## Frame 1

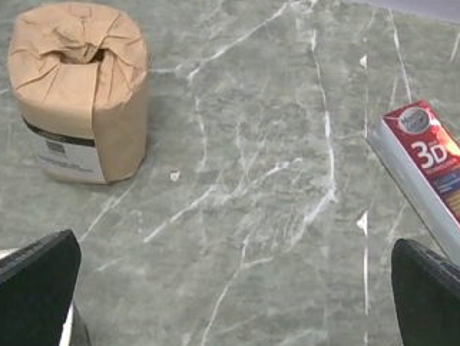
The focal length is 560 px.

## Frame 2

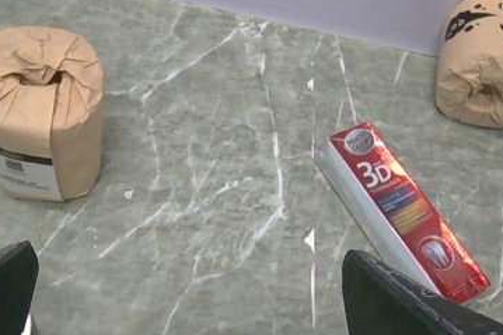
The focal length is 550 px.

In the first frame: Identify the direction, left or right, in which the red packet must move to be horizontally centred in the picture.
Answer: Left
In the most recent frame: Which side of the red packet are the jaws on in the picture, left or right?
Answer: Left
